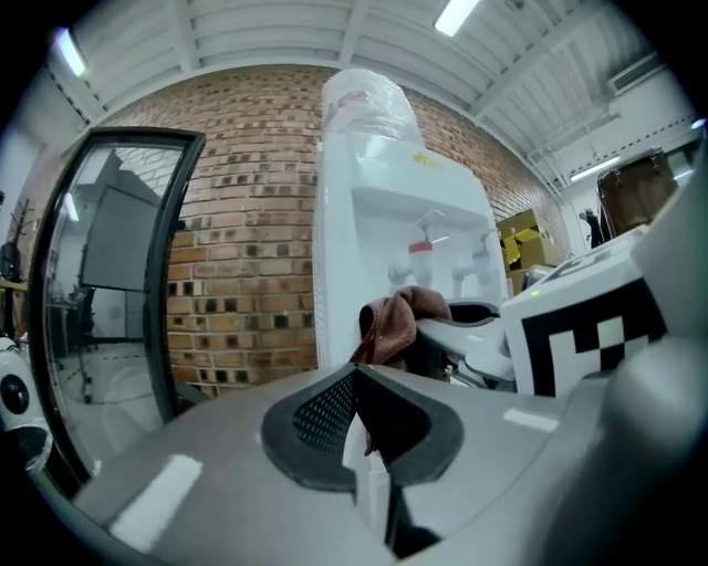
Question: is the dispenser at (365, 221) more distant from the lens than the spot at (485, 156)
1. No
2. Yes
Answer: 1

Question: Camera-to-cloth at (391, 327) range?
1. 27.2 cm
2. 12.9 cm
Answer: 2

Question: Let me check the distance from the dispenser at (365, 221) to the cloth at (391, 327).
1. 8.9 cm
2. 18.4 cm
3. 12.8 cm
4. 6.2 cm
Answer: 3

Question: Compare the depth of the spot at (371, 367) and the spot at (371, 167). Which is farther?
1. the spot at (371, 167)
2. the spot at (371, 367)
Answer: 1

Question: Out of the spot at (345, 358) and the spot at (384, 272), which one is the farther away?
1. the spot at (345, 358)
2. the spot at (384, 272)
Answer: 2

